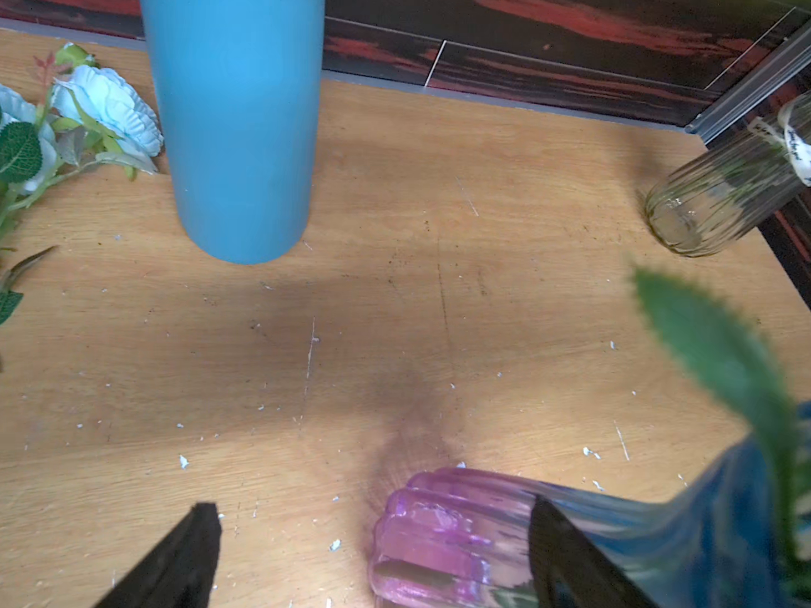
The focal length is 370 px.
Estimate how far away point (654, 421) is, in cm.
34.1
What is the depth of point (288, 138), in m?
0.206
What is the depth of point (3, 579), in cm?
18.8
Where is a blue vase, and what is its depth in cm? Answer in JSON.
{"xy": [232, 24], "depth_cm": 15.2}
